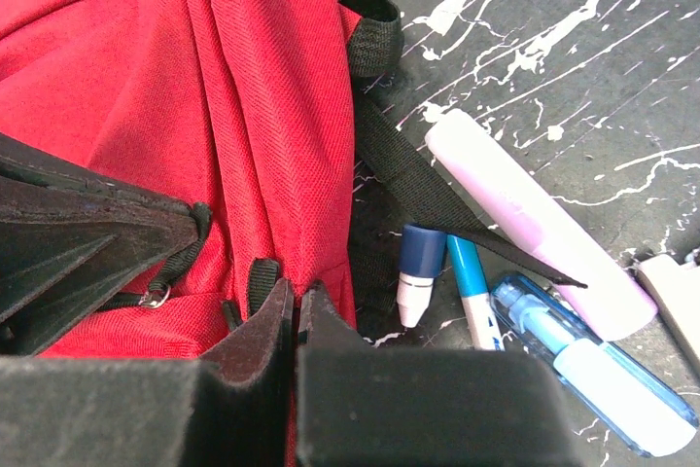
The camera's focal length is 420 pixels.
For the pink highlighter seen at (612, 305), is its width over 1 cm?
Yes

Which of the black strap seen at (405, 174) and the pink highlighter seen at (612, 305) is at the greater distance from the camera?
The black strap

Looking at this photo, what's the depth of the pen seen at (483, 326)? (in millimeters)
193 mm

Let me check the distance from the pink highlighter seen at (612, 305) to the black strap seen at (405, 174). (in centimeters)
10.5 cm

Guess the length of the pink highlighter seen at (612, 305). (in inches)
4.6 in

